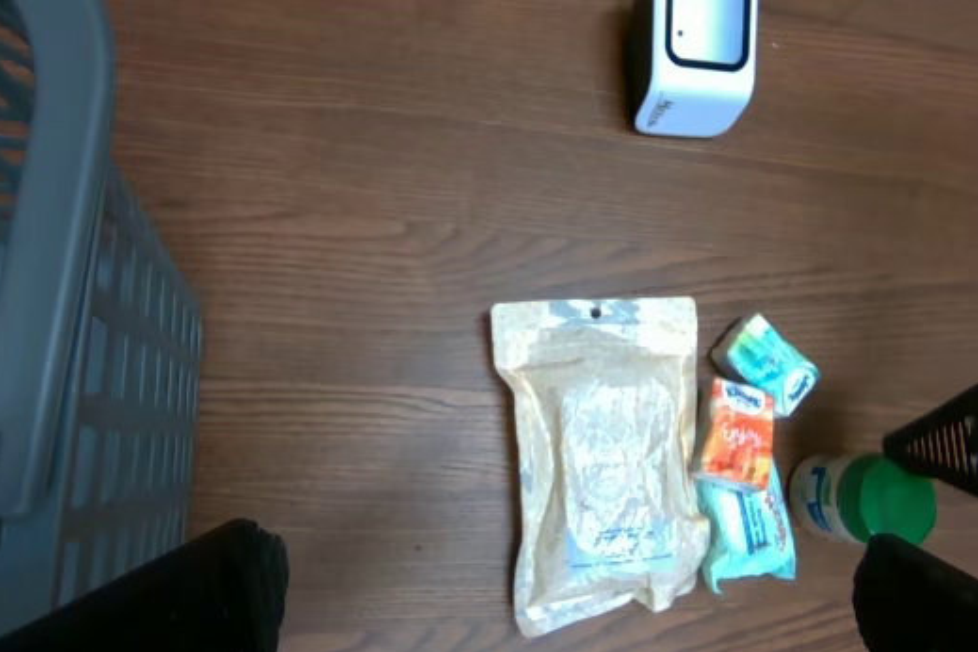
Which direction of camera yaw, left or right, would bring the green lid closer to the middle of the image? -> Right
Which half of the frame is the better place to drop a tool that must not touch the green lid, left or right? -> Left
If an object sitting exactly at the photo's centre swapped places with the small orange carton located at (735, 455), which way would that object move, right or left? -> Right
